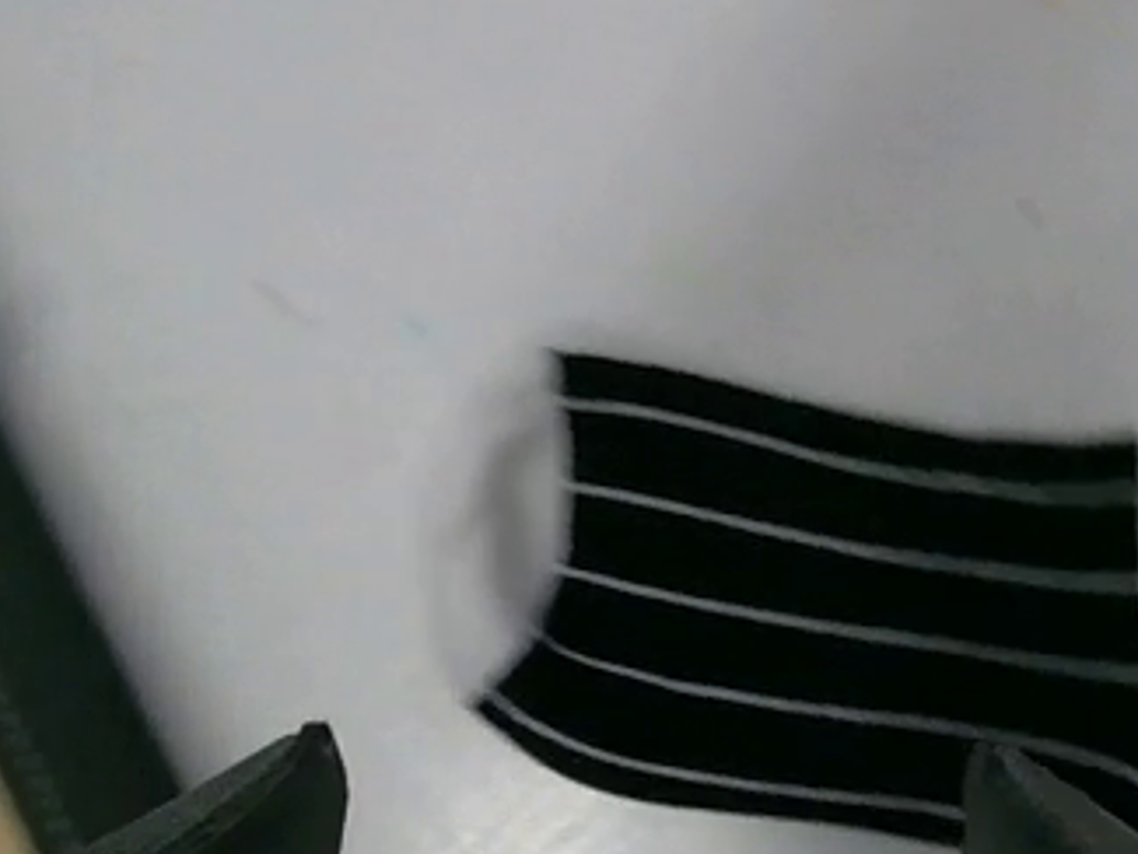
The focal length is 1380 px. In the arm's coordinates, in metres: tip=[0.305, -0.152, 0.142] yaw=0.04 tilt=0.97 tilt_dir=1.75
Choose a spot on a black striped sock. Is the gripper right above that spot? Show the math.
Black striped sock: pixel (849, 617)
Where the gripper would land: (806, 742)
Offset right in the picture ≈ 0.009 m
Offset up in the picture ≈ 0.025 m
Picture right, in the arm's axes = (cos(yaw), sin(yaw)) = (cos(0.04), sin(0.04)) = (0.999, 0.040)
Picture up, in the arm's axes = (-sin(yaw), cos(yaw)) = (-0.040, 0.999)
Move = offset right × picture right + offset up × picture up = 0.009 × (0.999, 0.040) + 0.025 × (-0.040, 0.999) = (0.008, 0.025) m
Target = tip + move = (0.305, -0.152) + (0.008, 0.025) = (0.313, -0.127) m
Distance to move = √(0.008² + 0.025²) = 0.026 m
Lined up (within 0.02 m)? 0.026 ≥ 0.02, so no
